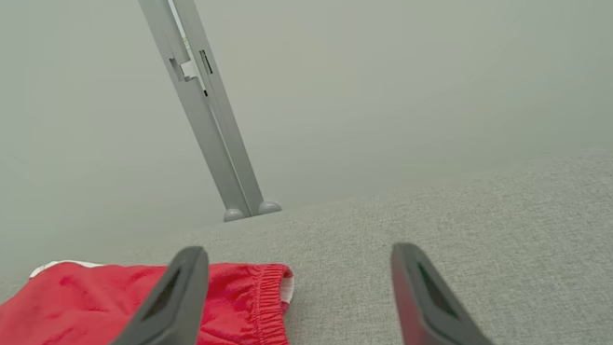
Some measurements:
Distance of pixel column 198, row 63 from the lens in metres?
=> 0.71
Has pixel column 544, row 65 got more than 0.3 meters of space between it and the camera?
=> yep
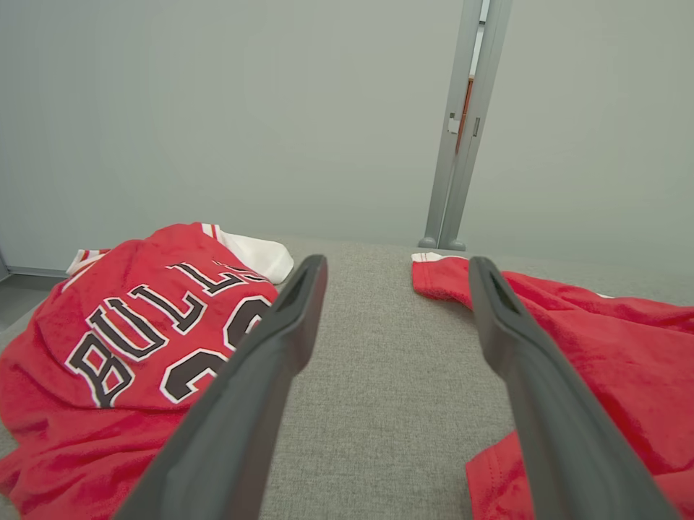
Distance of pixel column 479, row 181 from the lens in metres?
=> 0.69
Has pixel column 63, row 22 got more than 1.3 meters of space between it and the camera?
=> nope
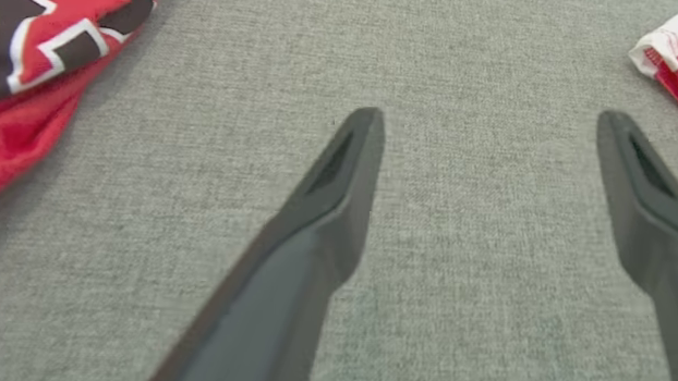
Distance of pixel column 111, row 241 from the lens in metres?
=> 0.16
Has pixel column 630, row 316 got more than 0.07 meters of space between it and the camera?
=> yep
